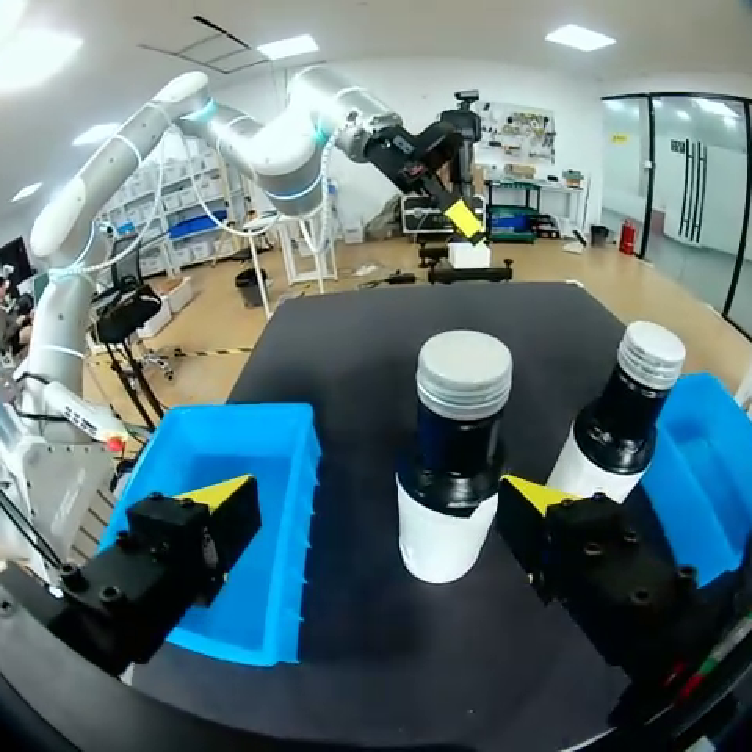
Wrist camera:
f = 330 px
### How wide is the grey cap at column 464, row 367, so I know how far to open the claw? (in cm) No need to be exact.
I'd say 4 centimeters.

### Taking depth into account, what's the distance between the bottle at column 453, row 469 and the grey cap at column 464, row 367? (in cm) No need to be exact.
About 5 centimeters apart.

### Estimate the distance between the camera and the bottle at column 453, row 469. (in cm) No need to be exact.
That's 15 centimeters.

